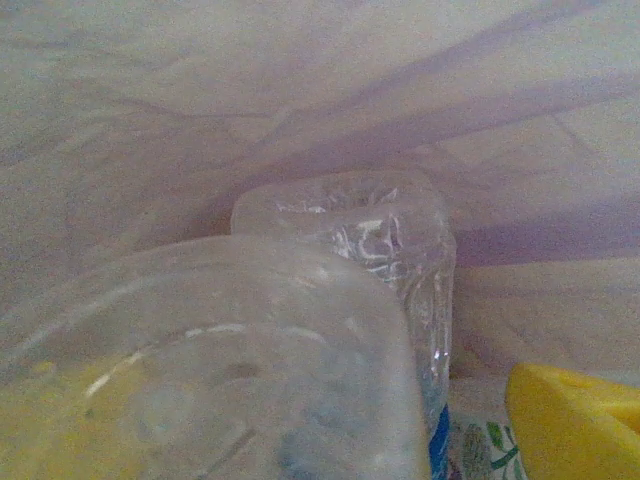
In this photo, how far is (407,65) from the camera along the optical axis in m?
0.31

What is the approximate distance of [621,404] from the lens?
0.07 metres

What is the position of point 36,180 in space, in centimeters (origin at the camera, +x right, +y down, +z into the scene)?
(-19.7, -4.1, 26.5)

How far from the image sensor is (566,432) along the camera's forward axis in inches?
2.84

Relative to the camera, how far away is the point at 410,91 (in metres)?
0.31

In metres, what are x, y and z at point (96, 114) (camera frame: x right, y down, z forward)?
(-0.162, -0.090, 0.276)

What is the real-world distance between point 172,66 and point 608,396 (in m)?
0.32

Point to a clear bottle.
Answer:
(350, 239)

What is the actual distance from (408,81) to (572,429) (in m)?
0.29

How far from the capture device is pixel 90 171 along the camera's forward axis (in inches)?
10.70

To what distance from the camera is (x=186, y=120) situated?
0.943 ft

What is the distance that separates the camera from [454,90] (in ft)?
1.01

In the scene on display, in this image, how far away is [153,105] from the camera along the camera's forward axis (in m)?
0.28
